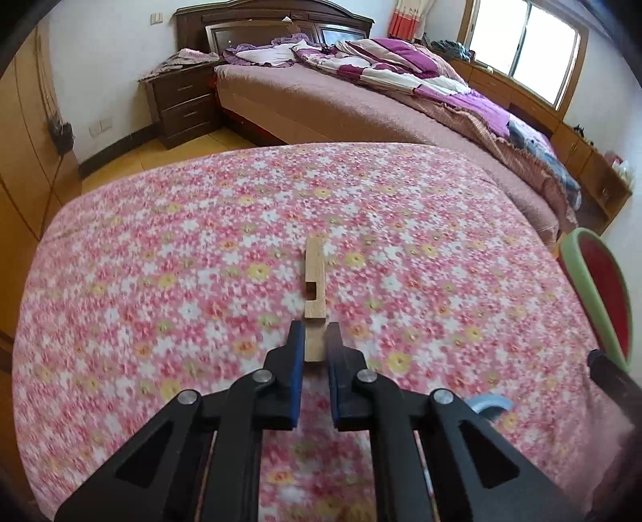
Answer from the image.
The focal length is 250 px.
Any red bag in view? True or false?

false

Locate a flowered bedspread and estimate the distance from the camera (millimeters).

(200, 249), 150 millimetres

How far is the surface at (187, 194) from where the picture was taken?

180 millimetres

How far into the scene is the surface at (380, 183), counting from the camera?

211 millimetres

please estimate depth for the wooden strip

139 millimetres

